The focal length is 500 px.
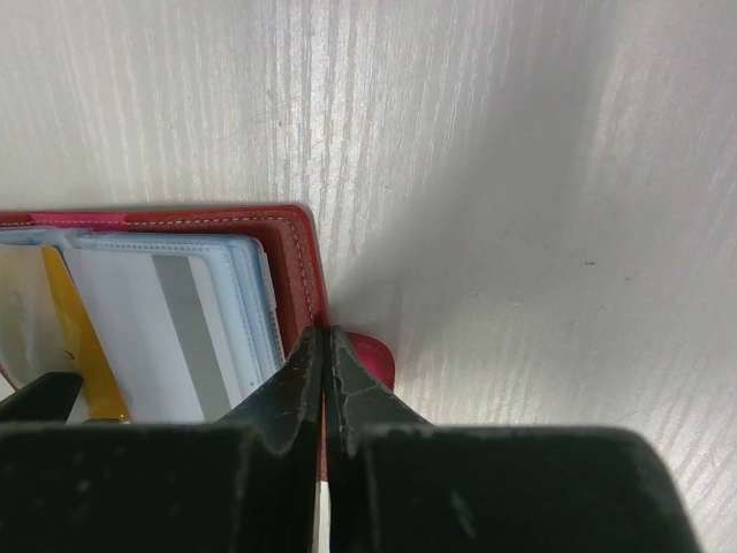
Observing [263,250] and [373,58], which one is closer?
[373,58]

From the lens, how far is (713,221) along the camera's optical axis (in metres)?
0.111

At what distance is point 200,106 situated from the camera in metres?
0.126

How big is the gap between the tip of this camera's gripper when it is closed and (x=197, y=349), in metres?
0.042

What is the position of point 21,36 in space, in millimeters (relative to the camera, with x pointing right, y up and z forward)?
(-95, 66, 128)

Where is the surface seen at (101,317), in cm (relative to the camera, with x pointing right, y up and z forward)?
(-9.0, -1.4, 16.1)

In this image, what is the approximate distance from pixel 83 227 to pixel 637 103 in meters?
0.152

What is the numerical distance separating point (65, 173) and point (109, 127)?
2.7cm

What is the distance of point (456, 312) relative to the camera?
5.47 inches

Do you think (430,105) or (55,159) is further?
(55,159)

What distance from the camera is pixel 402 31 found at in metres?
0.107

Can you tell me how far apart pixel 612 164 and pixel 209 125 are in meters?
0.097

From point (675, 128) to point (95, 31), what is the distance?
0.137 meters

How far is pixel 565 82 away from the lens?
105 mm

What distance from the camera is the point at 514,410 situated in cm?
15.1

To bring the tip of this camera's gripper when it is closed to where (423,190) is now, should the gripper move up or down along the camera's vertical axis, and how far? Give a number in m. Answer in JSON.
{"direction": "up", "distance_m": 0.038}

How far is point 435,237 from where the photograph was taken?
0.129 meters

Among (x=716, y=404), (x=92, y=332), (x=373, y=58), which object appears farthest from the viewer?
(x=92, y=332)

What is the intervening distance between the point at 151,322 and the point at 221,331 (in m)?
0.027

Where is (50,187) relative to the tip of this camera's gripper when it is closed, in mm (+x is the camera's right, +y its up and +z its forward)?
(-89, 46, 4)

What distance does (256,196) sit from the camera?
136mm

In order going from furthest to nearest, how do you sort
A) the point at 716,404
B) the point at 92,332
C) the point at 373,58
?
the point at 92,332, the point at 716,404, the point at 373,58

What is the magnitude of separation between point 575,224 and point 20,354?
202 mm

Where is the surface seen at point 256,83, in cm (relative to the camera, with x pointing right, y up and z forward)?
(-2.8, 4.7, 12.0)

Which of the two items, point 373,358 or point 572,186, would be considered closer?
point 572,186

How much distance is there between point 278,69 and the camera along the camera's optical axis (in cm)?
11.7

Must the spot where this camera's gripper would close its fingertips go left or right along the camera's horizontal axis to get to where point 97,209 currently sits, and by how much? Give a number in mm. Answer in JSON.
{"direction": "left", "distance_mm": 73}
